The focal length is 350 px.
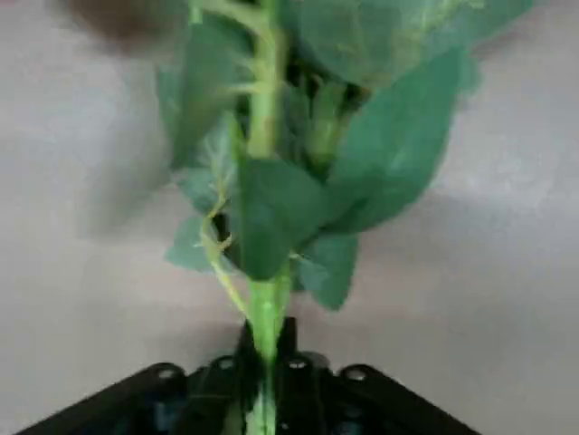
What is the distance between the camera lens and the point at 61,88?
0.484 feet

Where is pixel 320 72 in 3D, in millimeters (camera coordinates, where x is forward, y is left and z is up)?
(116, -10, 50)

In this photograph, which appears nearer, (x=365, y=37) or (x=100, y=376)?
(x=365, y=37)

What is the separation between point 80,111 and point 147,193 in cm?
4.4

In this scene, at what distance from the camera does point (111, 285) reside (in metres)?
0.158

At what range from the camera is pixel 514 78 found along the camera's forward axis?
0.153m

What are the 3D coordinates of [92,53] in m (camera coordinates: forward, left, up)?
(0.146, 0.083, 0.071)

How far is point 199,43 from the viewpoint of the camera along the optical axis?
10.3cm

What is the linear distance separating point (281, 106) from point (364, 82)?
0.032 metres

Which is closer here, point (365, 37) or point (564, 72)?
point (365, 37)

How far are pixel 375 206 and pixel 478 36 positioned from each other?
0.261 feet

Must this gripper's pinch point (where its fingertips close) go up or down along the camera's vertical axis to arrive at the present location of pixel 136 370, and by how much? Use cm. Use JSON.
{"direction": "down", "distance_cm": 1.8}

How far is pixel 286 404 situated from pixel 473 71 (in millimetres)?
152

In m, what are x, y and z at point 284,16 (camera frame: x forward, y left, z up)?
(0.102, 0.002, 0.060)

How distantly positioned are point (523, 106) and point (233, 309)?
0.159m

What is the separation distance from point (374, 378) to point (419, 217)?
82 millimetres

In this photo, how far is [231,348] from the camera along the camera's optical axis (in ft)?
0.536

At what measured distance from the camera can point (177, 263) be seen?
0.157m

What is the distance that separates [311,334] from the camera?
163mm

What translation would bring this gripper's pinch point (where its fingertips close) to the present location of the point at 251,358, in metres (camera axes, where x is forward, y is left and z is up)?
(-0.036, 0.006, 0.004)

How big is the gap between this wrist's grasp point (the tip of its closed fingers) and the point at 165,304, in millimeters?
51

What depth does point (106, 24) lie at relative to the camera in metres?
0.145

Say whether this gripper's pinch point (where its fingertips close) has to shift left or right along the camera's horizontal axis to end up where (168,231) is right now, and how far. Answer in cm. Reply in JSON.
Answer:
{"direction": "left", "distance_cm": 4.6}

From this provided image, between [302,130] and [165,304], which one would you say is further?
[165,304]

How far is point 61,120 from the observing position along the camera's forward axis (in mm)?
149
